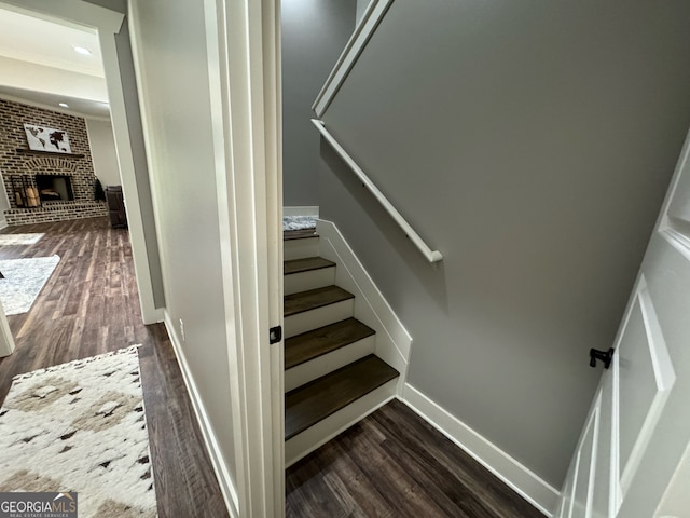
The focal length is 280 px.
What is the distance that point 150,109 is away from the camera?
1.66m

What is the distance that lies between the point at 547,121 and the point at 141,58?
6.99 feet

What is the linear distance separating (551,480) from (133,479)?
69.8 inches

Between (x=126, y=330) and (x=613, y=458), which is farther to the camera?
(x=126, y=330)

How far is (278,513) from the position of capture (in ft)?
3.26

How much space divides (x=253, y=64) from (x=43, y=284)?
13.1 ft

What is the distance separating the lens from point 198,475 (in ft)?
4.10

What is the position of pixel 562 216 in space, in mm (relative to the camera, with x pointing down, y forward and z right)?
(-156, 1031, 795)

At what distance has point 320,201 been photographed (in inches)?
86.4

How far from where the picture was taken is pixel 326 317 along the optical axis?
188 cm

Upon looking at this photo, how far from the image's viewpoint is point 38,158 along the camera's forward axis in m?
6.19

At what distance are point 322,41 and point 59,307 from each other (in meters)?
3.53

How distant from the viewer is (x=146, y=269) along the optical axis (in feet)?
7.69

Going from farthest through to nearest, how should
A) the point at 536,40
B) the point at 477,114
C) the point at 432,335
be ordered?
1. the point at 432,335
2. the point at 477,114
3. the point at 536,40

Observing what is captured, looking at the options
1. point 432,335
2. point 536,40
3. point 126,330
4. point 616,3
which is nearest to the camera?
point 616,3

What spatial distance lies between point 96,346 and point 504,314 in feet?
8.82

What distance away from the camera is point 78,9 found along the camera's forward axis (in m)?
1.74

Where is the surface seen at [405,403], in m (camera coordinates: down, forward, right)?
(0.88, 1.73, 0.37)

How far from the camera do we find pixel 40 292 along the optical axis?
2.84m

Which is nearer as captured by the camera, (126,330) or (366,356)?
(366,356)

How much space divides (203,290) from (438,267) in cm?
109

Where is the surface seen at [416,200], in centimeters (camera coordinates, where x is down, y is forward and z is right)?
(-31, 149, 38)
